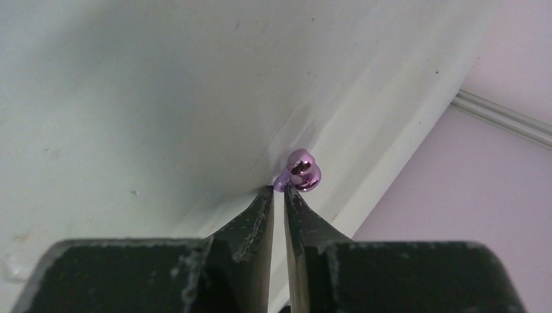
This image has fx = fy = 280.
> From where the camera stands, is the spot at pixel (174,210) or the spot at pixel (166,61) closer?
the spot at pixel (166,61)
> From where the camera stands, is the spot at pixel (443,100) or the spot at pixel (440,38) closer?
the spot at pixel (440,38)
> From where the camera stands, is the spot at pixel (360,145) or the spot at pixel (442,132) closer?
the spot at pixel (360,145)
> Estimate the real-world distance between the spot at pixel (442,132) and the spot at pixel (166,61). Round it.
approximately 64 cm
